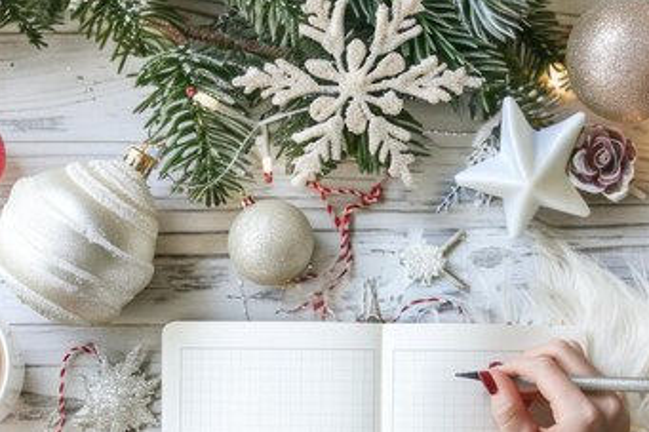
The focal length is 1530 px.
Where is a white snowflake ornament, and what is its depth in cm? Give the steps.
Pixel: (356, 82)
Edges: (276, 105), (432, 56)
Size in pixels = √((432 - 276)² + (105 - 56)²) = 164 px
Actual size ≈ 11.0 cm
Distance from the camera = focal length · actual size / size in pixels = 1530 · 11.0 / 164 = 102.6 cm
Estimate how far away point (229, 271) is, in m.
1.09
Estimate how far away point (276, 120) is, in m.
1.06
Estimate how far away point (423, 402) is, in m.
1.06
